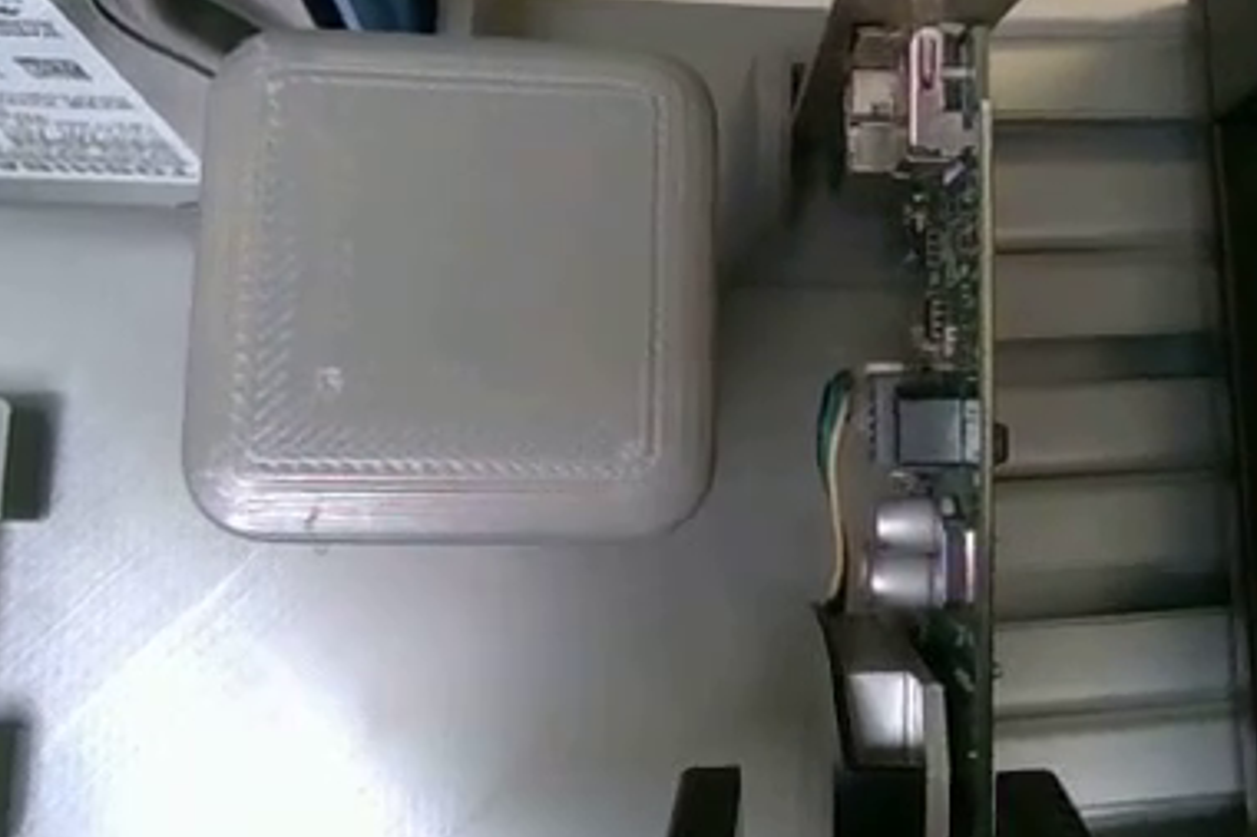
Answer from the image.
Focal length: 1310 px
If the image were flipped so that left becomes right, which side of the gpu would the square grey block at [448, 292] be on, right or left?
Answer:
right
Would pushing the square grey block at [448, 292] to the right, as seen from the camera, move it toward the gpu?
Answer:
yes
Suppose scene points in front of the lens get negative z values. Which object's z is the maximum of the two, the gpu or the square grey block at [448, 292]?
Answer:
the square grey block
